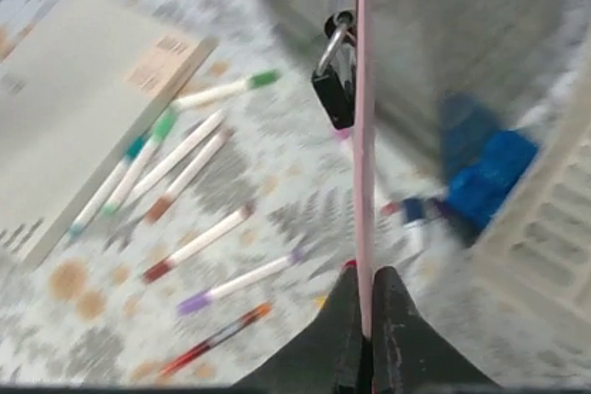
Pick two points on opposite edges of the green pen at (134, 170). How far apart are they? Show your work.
True span: about 13.7 cm
Endpoints: (106, 215), (174, 108)
Span in pixels = sqrt((174 - 106)^2 + (215 - 108)^2) = 127 px
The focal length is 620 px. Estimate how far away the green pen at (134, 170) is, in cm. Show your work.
Distance = focal length * true span / span in pixels = 620 * 13.7 / 127 = 66.9 cm
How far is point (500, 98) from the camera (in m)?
0.532
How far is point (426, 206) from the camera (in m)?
0.591
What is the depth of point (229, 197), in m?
0.630
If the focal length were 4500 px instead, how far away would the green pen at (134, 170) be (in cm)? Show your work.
Distance = focal length * true span / span in pixels = 4500 * 13.7 / 127 = 485.4 cm
